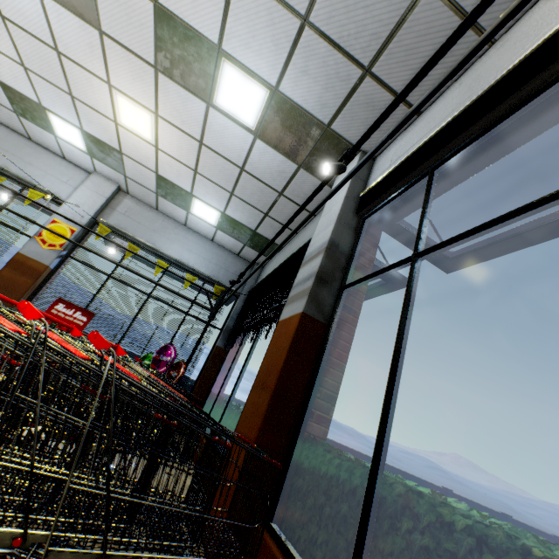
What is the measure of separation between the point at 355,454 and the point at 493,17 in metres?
20.0

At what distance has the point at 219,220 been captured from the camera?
7438 millimetres

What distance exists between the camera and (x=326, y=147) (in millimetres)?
4418

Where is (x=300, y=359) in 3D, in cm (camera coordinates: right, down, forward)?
(22, 83, 291)

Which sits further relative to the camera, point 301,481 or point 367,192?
point 367,192

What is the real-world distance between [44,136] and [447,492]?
2768cm

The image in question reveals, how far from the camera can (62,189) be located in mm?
7418

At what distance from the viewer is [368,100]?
11.9 ft

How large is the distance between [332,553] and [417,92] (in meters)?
4.49

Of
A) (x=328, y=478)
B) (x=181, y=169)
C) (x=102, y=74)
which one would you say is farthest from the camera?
(x=181, y=169)

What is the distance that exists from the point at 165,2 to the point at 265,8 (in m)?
1.36

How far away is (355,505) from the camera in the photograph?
1.82 m

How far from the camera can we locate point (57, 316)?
20.0 ft

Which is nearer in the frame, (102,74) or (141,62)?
(141,62)

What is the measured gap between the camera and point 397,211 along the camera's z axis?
3508 mm

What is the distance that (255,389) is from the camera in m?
3.17

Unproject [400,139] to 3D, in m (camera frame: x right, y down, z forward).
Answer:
(1.62, -1.88, 3.75)

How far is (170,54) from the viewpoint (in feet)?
13.3

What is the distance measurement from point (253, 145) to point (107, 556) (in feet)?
16.9

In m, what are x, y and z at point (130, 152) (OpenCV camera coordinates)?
(-3.38, -2.89, 6.35)

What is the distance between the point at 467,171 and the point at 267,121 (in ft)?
9.81

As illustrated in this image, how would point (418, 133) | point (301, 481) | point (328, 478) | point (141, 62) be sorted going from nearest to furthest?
point (328, 478)
point (301, 481)
point (418, 133)
point (141, 62)

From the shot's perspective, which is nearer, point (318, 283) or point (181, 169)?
point (318, 283)
